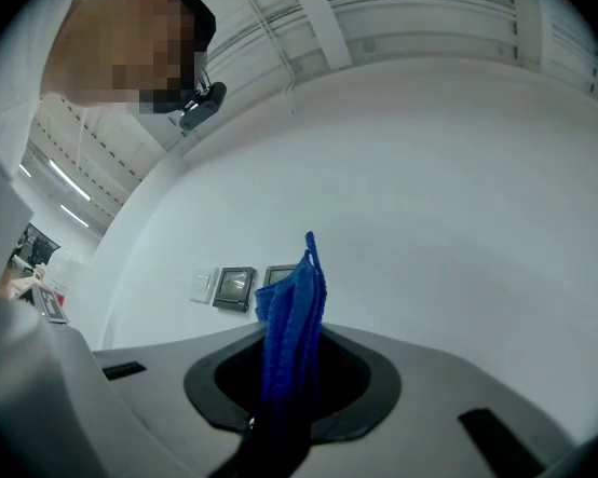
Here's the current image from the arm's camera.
Between the surface at 312,324 and the surface at 232,360, the nearer to the camera turns out to be the surface at 232,360.
Relative to the surface at 422,257, the surface at 325,123 is further back by 35.7 centimeters.
The range from the camera to the surface at 225,117 is 121.2 centimeters.
Between the surface at 181,282 and the surface at 350,306, the one lying at greater depth is the surface at 181,282.
Measured point to point, the surface at 225,117 and the surface at 422,257 are 173.5 centimeters apart.
